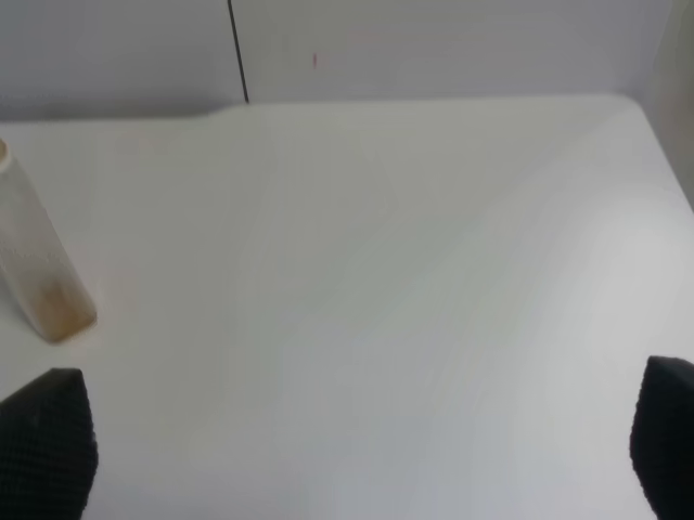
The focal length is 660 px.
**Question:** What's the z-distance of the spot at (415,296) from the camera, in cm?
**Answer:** 50.2 cm from the camera.

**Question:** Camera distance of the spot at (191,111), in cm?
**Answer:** Somewhere near 70.9 cm.

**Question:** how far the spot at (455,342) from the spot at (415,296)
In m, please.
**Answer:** Best guess: 0.051 m.

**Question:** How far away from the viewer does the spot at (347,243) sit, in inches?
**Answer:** I'd estimate 21.5 in.

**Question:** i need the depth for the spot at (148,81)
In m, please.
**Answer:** Somewhere near 0.686 m.

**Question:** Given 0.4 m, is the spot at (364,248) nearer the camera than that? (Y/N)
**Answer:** N

